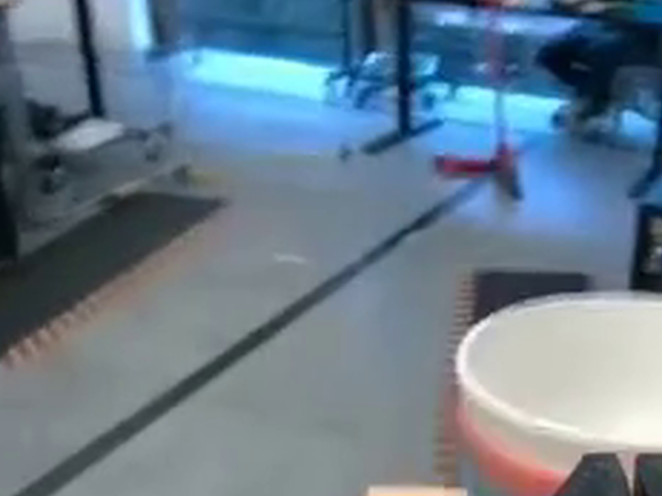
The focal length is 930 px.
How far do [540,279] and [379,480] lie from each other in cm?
134.7

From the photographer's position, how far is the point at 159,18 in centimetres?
575.2

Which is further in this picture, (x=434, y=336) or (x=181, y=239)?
(x=181, y=239)

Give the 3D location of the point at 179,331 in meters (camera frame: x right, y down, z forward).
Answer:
(-0.447, 0.263, 3.023)

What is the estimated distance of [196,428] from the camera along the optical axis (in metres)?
2.490

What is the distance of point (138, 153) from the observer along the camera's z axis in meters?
4.544

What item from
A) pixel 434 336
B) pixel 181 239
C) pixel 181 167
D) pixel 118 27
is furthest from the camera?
pixel 118 27

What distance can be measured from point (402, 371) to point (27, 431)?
982 mm

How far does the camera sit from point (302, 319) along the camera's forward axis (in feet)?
10.114

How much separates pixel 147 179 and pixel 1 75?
73.0 cm

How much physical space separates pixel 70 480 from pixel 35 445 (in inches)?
8.12

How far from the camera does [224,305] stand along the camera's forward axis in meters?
3.193

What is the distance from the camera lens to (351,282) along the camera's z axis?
335.2 cm

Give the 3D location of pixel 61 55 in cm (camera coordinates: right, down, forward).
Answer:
(-128.8, -93.8, 514.5)

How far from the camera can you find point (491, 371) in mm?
369

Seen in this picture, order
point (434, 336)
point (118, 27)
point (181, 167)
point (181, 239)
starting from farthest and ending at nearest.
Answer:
point (118, 27) → point (181, 167) → point (181, 239) → point (434, 336)

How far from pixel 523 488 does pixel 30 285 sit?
3.229 metres

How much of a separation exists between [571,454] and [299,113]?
5.151 metres

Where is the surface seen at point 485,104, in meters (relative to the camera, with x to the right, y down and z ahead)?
(0.831, -0.760, 4.968)

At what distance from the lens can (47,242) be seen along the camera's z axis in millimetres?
3754

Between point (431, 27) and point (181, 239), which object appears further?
point (431, 27)

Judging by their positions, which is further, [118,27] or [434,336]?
[118,27]

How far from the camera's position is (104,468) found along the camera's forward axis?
2347mm
